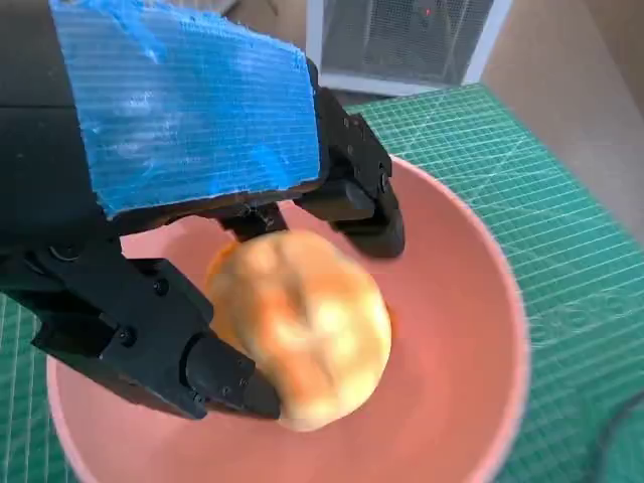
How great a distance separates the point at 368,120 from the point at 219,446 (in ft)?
1.018

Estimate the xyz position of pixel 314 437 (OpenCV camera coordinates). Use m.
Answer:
(-0.003, 0.095, 0.194)

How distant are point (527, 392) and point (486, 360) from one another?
0.084m

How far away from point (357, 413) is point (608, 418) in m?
0.152

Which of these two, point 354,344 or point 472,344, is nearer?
point 354,344

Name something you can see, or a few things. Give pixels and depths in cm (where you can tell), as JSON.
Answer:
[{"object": "bowl", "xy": [457, 303]}, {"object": "round golden bread", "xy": [303, 323], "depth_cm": 13.4}]

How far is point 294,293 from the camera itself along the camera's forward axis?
137 mm

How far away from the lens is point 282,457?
0.185m

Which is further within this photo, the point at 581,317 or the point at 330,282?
the point at 581,317

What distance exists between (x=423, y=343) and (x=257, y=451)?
0.100 meters

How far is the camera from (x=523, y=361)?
163 mm

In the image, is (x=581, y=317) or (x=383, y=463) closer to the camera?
(x=383, y=463)

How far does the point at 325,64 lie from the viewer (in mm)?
1286

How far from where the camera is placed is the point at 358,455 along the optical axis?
0.183m

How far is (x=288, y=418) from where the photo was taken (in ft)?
0.430

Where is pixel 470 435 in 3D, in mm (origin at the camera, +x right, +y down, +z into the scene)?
(61, 78, 159)

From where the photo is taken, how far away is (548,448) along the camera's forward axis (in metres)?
0.218

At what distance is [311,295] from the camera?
136 millimetres
